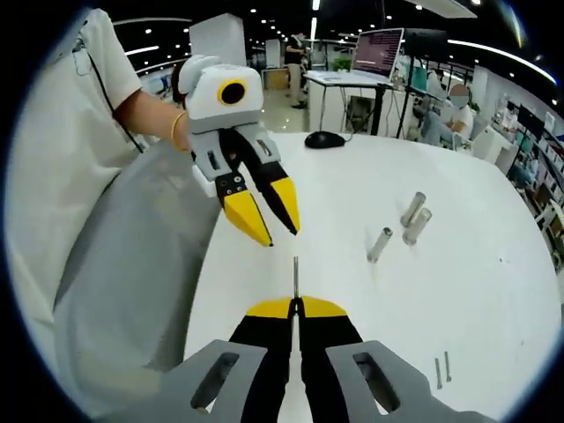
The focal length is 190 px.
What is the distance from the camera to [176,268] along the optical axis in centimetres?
23.3

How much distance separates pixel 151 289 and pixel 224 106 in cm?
24.4

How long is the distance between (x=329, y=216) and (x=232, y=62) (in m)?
3.984

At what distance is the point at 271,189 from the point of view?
0.507ft

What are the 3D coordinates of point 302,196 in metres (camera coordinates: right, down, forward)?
(0.021, -0.033, 0.339)

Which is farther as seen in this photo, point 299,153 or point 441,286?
point 299,153

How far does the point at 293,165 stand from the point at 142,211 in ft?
1.045

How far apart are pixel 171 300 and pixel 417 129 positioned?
3.328m

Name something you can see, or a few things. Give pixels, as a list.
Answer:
- thin silver cotter pin (295,276)

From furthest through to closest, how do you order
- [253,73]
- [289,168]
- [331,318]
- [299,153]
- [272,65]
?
[272,65] > [299,153] > [289,168] > [253,73] > [331,318]

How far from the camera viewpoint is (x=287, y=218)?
0.151 meters

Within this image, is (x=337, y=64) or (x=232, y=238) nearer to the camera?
(x=232, y=238)

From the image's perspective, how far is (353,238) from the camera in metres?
0.272

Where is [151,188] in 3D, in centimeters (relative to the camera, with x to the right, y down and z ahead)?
(-20.8, -4.0, 21.9)

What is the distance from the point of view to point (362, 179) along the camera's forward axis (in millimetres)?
370

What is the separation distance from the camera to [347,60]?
226.1 cm

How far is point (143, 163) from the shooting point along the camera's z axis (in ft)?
0.688

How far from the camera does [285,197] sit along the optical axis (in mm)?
151
